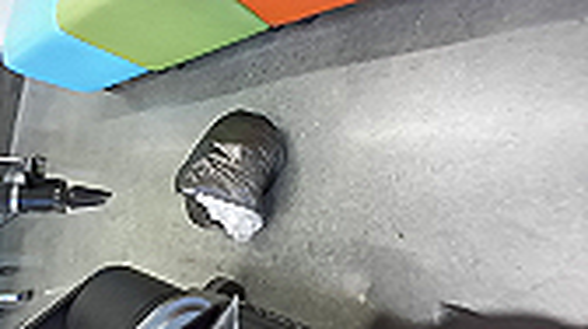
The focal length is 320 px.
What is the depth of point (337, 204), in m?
0.813
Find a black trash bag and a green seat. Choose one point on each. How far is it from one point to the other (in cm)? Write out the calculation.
Black trash bag: at (232, 169), depth ≈ 78.2 cm
Green seat: at (159, 33), depth ≈ 96.0 cm
Difference in the image plane ≈ 48.6 cm
Depth difference = 96.0 − 78.2 = 17.8 cm
Distance = √(difference in the image plane² + depth difference²) = √(48.6² + 17.8²) = 51.8 cm
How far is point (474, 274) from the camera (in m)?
0.626
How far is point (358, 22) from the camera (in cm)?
87.0
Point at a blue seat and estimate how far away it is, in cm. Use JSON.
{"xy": [47, 54], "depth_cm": 114.1}
